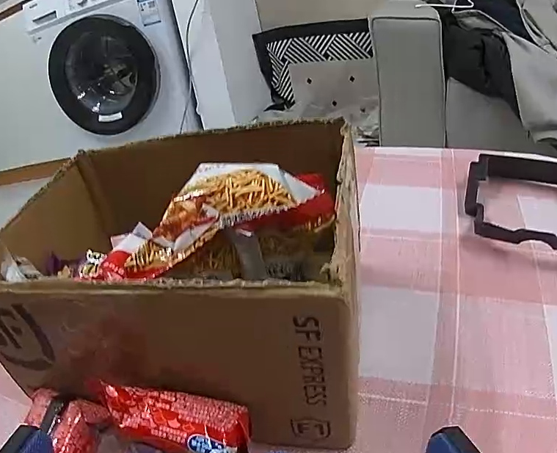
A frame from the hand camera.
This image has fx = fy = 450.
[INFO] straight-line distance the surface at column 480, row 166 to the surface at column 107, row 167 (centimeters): 31.3
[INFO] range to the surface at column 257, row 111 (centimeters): 187.3
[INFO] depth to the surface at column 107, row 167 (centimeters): 31.0
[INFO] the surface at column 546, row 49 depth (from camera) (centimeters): 108.8
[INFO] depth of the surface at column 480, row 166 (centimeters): 38.0
